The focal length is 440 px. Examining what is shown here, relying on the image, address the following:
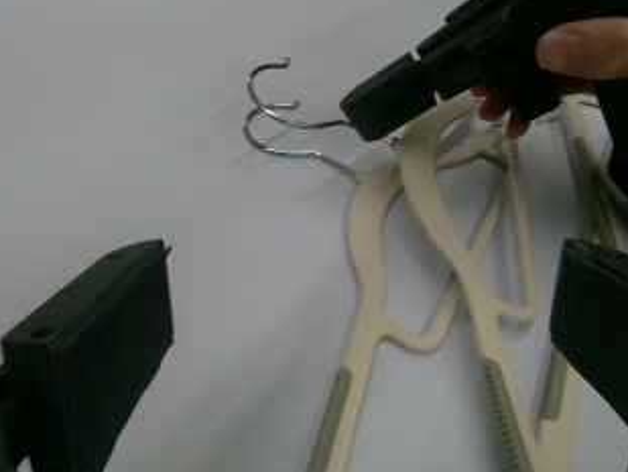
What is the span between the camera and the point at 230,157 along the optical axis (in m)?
0.237

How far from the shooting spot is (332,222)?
21.8 centimetres

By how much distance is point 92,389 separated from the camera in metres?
0.068

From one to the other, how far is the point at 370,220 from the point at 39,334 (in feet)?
0.564

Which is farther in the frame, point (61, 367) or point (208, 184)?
point (208, 184)

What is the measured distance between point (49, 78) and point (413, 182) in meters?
0.219

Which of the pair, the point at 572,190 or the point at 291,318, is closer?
the point at 291,318

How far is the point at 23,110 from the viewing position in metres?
0.236

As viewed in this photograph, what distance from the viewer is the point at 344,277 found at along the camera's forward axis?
0.197 meters

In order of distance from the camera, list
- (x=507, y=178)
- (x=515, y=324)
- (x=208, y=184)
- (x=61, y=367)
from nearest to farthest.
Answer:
(x=61, y=367)
(x=515, y=324)
(x=208, y=184)
(x=507, y=178)

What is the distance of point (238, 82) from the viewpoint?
11.20 inches

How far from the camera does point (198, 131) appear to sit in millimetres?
247

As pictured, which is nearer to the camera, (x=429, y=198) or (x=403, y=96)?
(x=403, y=96)

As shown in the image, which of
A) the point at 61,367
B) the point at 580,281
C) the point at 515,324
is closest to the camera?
the point at 61,367

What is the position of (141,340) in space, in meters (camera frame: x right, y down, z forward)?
(-0.032, 0.019, 0.082)

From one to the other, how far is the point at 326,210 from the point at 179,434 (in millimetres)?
121

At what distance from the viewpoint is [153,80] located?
27.1 cm

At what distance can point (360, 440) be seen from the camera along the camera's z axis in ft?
0.502

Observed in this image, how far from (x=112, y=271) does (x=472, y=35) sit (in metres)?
0.169

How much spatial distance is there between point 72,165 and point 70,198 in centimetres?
2.2

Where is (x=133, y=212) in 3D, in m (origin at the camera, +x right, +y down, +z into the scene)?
(-0.083, -0.011, 0.202)

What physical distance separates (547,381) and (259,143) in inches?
7.09

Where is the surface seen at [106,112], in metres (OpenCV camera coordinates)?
(-0.116, -0.069, 0.245)
